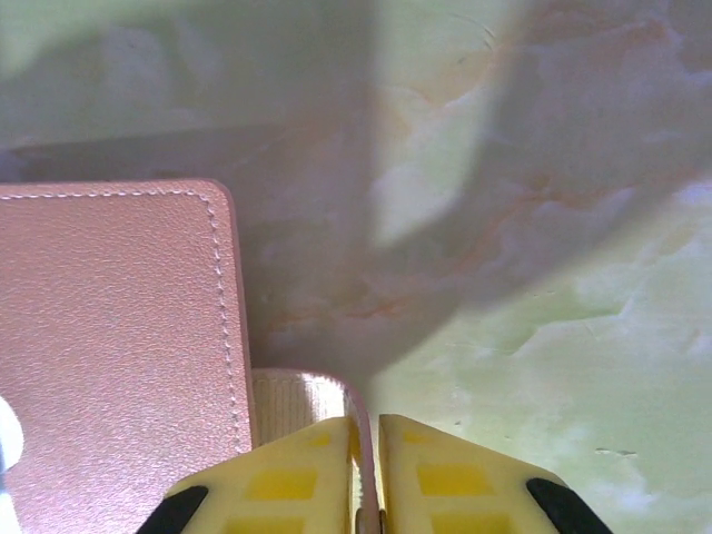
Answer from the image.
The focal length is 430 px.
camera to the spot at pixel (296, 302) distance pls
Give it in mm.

100

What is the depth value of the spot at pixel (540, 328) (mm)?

102

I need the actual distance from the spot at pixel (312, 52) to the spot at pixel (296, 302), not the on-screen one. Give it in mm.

53

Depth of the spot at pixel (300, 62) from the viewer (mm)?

88

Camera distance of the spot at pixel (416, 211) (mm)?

95

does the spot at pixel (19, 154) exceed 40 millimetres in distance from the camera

Yep.

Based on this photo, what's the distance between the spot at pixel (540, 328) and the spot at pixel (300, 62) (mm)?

80

